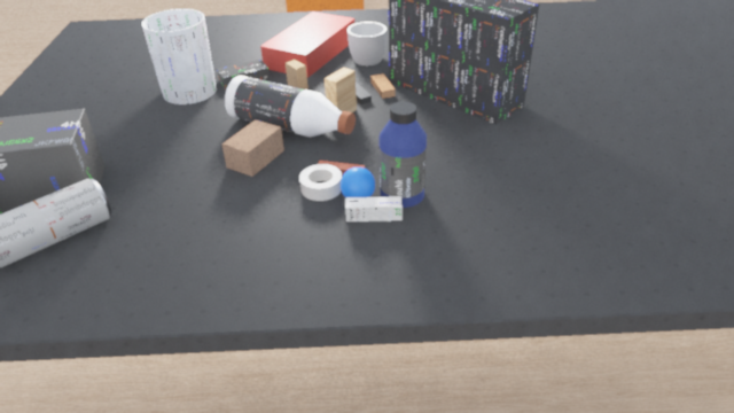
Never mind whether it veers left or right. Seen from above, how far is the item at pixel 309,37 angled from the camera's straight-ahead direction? about 28°
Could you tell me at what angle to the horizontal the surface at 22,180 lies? about 90°
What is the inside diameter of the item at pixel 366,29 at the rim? about 6.0 cm
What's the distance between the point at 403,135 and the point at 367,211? about 9.9 cm
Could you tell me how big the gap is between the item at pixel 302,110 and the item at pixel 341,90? about 1.4 cm
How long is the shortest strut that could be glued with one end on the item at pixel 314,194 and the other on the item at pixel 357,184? about 0.5 cm
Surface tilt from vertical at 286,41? about 90°
